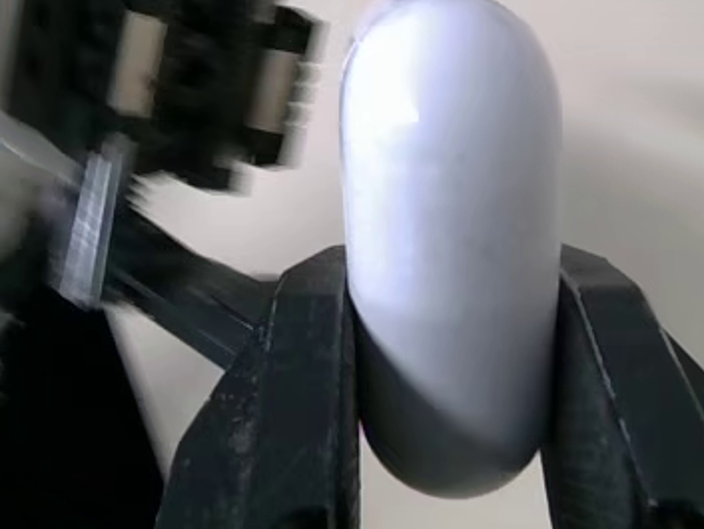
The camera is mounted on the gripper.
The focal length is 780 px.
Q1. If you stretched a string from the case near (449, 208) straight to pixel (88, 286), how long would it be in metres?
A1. About 0.111 m apart.

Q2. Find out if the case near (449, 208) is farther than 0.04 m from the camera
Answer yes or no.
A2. Yes.

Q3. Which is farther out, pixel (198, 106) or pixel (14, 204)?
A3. Pixel (14, 204) is further away.

